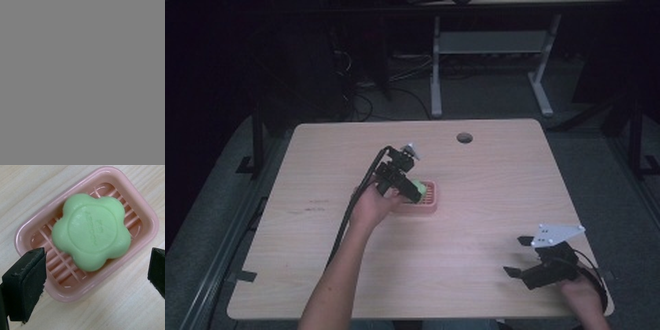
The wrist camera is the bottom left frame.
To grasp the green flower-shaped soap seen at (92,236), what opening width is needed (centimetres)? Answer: 6.4 centimetres
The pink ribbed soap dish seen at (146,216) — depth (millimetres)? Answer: 142 millimetres
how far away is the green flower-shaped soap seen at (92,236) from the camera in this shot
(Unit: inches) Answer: 4.6 inches
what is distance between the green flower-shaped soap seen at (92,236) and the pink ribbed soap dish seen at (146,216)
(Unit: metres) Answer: 0.062 metres
